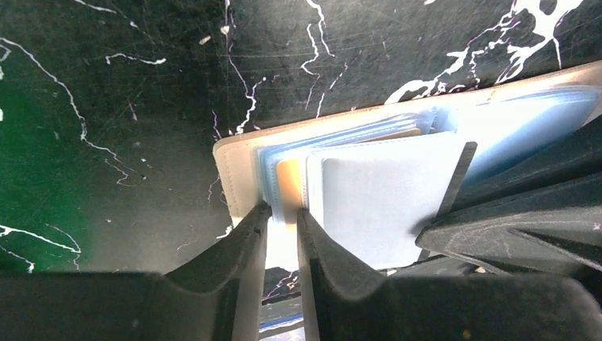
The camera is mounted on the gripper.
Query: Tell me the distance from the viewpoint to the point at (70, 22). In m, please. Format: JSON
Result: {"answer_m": 0.068}
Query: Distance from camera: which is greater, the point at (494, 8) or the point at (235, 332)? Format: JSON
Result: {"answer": "point at (494, 8)"}
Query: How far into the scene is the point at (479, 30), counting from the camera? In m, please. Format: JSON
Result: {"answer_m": 0.107}
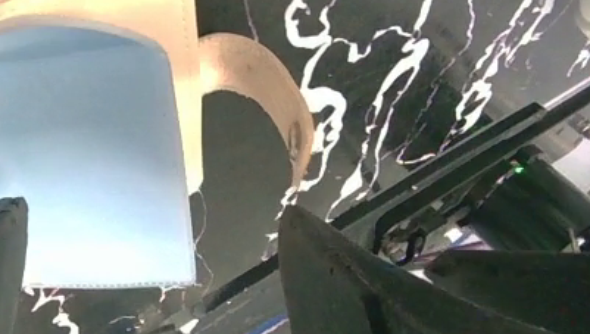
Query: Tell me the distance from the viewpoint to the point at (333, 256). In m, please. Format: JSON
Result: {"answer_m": 0.112}
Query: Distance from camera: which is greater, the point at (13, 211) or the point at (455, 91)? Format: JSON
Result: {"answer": "point at (455, 91)"}
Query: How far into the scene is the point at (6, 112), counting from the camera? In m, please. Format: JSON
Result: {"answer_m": 0.121}
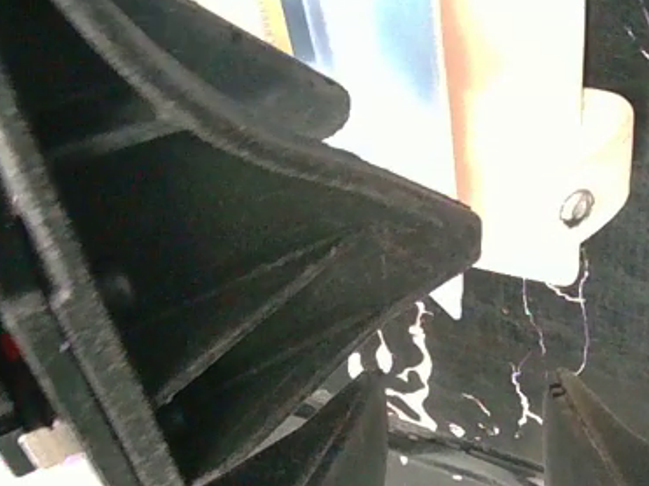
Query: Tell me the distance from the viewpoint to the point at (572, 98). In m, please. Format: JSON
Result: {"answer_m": 0.185}
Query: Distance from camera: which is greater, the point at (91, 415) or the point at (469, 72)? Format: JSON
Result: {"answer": "point at (469, 72)"}
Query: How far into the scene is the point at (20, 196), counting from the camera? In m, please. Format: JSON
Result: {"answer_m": 0.090}
